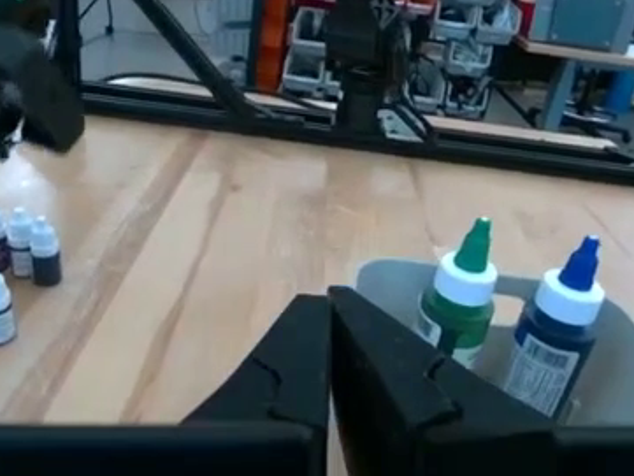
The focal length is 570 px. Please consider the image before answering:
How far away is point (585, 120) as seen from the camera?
3403mm

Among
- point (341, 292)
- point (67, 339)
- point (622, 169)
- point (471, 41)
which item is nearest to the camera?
point (341, 292)

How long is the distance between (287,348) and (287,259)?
1.217ft

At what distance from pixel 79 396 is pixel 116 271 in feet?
0.391

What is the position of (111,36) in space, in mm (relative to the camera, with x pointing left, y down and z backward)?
(1676, -1645, -4438)

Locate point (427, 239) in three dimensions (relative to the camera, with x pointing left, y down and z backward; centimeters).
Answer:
(-9.6, 0.1, -51.2)

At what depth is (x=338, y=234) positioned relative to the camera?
494 mm

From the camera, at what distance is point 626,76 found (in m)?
3.575

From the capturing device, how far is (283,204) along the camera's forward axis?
0.530 meters

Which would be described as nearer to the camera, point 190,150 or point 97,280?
point 97,280

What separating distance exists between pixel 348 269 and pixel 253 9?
89.41 inches

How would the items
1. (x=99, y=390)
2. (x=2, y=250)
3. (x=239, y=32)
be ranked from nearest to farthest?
(x=99, y=390)
(x=2, y=250)
(x=239, y=32)

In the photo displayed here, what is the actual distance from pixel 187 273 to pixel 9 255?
0.402 feet

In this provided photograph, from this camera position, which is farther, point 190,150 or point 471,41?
point 471,41

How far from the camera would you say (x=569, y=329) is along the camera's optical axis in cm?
27.5

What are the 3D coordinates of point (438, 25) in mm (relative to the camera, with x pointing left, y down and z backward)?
(-440, -780, -2089)

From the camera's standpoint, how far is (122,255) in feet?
1.374

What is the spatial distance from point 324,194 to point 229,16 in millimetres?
2294

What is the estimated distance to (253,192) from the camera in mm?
543

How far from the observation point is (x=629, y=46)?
2.150 meters

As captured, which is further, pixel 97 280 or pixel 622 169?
pixel 622 169

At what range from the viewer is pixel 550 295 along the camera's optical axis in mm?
277

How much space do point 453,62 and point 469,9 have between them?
0.627 ft
